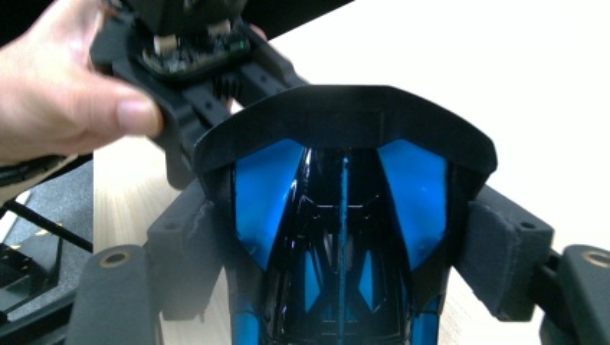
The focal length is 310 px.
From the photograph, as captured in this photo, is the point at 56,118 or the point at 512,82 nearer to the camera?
the point at 56,118

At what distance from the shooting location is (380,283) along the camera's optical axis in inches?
3.07

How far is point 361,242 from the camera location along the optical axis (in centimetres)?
7.7

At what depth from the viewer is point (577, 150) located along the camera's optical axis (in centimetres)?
22.5

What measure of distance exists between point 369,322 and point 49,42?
170 millimetres

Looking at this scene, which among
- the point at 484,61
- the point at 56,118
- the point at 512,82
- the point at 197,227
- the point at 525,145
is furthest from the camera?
the point at 484,61

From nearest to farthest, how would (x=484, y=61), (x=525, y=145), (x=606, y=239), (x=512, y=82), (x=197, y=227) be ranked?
(x=197, y=227)
(x=606, y=239)
(x=525, y=145)
(x=512, y=82)
(x=484, y=61)

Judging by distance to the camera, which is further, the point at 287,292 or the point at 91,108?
the point at 91,108

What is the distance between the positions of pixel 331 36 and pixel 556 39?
0.860ft

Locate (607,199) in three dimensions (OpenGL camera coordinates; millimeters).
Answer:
(191, -17, -196)

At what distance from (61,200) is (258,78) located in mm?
1797

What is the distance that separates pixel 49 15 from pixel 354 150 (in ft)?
0.533

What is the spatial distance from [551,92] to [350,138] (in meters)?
0.295

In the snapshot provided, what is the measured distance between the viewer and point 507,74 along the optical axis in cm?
30.0

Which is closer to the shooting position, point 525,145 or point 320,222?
point 320,222

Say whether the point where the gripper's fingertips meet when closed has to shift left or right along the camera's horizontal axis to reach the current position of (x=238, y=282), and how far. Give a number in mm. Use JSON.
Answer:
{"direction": "left", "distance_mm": 25}

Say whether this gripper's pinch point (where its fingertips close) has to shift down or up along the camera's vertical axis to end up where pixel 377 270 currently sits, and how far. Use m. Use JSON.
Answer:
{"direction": "down", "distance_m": 0.018}

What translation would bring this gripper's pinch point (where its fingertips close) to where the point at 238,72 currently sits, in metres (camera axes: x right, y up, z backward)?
(-0.039, 0.052, -0.030)

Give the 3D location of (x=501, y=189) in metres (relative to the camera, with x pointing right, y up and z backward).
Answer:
(0.138, -0.012, -0.219)

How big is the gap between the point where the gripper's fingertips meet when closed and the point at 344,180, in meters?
0.038

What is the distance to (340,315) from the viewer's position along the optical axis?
7.7 centimetres

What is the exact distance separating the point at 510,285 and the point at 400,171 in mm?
32

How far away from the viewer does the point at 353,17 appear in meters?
0.474

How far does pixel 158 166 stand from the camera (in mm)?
336

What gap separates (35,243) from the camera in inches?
51.11

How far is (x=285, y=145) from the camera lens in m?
0.069

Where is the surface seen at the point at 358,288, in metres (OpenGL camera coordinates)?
(0.014, -0.029, -0.077)
